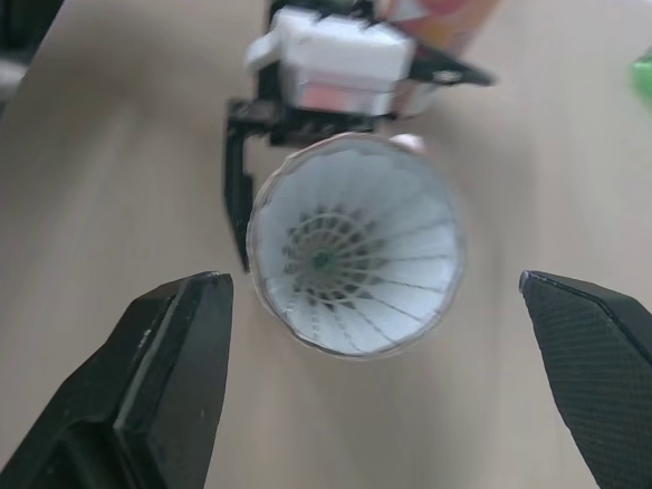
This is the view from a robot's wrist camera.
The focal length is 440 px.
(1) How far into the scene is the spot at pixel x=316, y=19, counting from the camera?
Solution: 18.4 cm
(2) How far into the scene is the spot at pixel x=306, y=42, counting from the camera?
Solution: 16.4 cm
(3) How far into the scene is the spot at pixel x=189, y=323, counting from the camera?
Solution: 7.1 cm
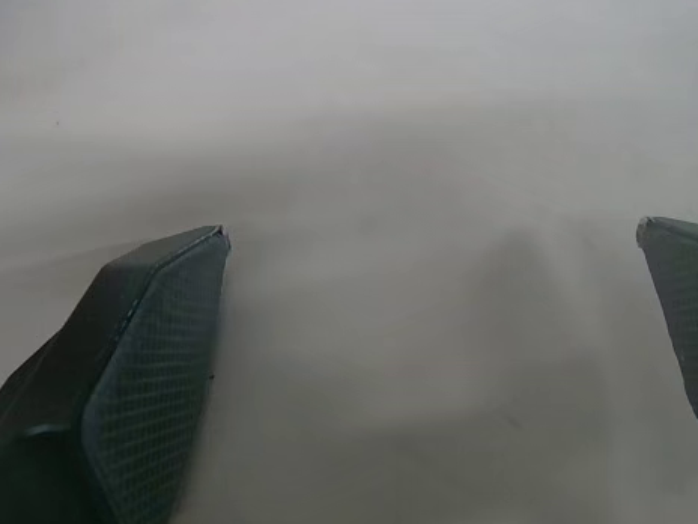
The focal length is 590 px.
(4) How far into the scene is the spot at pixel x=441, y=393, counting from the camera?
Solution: 9.9 cm
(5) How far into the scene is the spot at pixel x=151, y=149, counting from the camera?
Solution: 11.9 cm
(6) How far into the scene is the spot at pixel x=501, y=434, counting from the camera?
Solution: 9.6 cm
